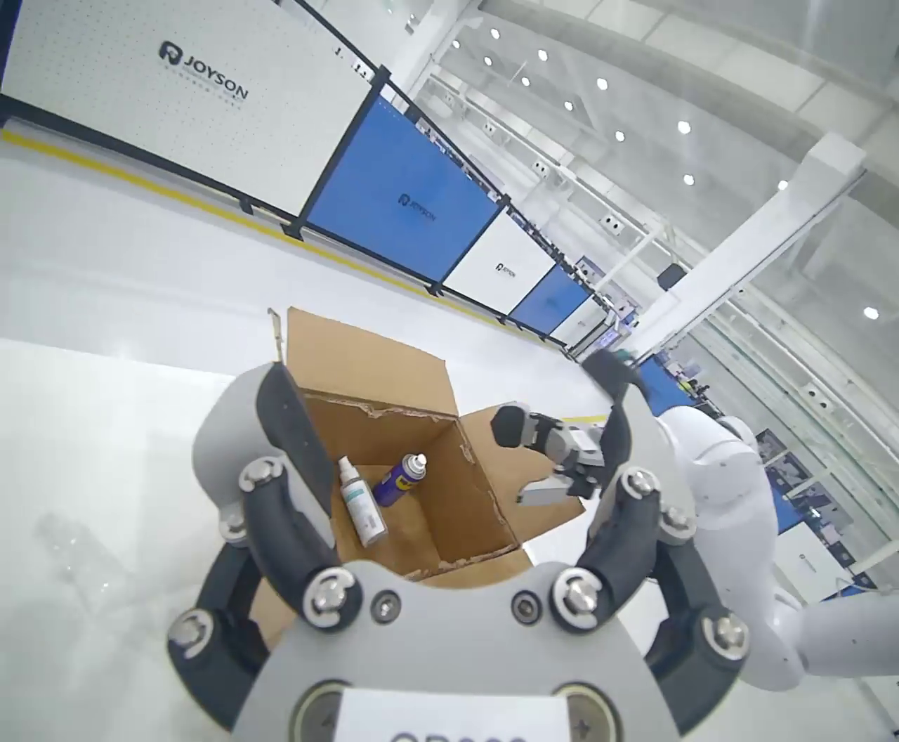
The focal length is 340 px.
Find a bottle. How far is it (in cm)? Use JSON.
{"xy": [369, 524], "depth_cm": 47.7}
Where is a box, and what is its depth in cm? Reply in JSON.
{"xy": [379, 398], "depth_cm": 48.7}
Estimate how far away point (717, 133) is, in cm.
604.5
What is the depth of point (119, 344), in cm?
102.9
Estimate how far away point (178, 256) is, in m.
1.466
